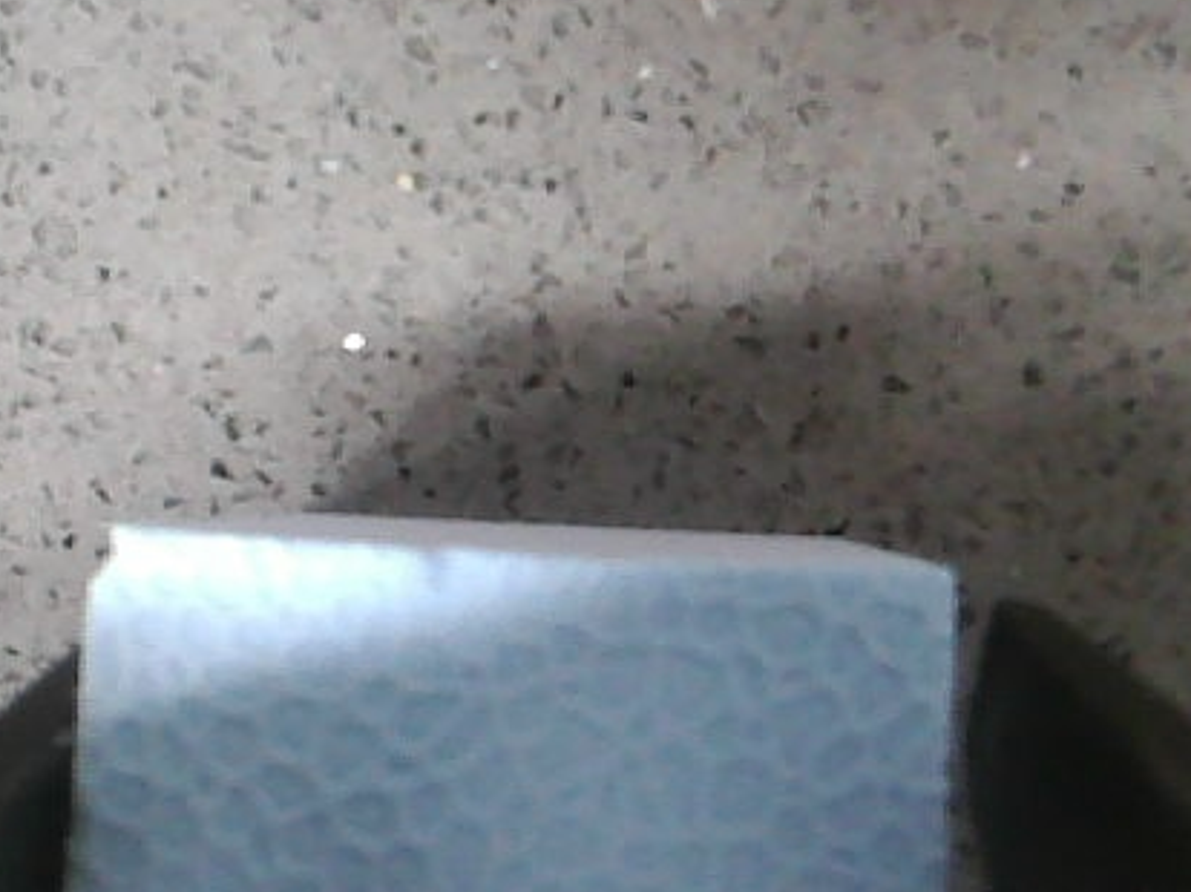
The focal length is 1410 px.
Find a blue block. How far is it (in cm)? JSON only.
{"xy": [458, 792], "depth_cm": 9.5}
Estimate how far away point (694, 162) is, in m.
0.16
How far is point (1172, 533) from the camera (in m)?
0.15
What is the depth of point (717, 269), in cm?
15.9
